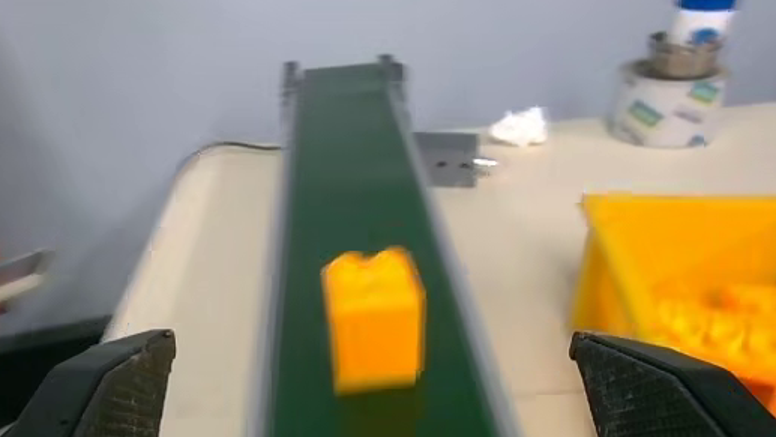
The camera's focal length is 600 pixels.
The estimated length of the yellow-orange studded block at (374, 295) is 0.045 metres.
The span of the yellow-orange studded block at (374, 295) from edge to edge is 0.031 metres.
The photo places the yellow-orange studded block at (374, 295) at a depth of 0.195 metres.
